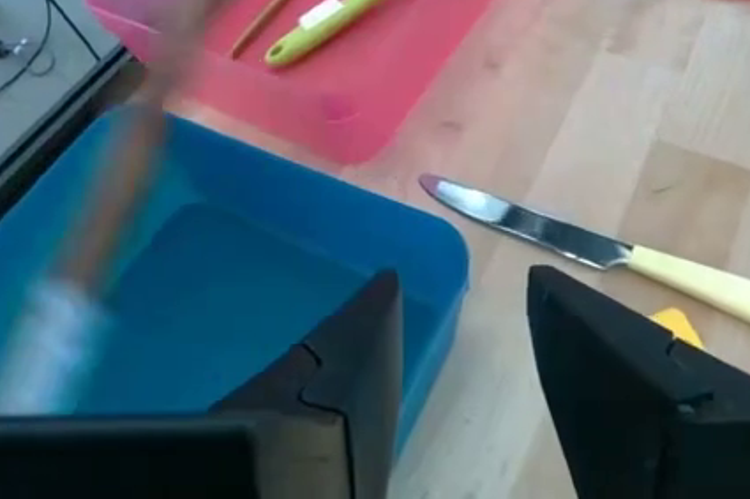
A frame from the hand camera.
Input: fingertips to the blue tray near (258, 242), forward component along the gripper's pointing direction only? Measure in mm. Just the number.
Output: 164
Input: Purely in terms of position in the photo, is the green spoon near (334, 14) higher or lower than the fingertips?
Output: higher
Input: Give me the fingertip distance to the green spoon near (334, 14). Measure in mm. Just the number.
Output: 280
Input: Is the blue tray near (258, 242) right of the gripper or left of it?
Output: left
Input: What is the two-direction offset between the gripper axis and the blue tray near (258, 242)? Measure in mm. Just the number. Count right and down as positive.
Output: [-86, 69]
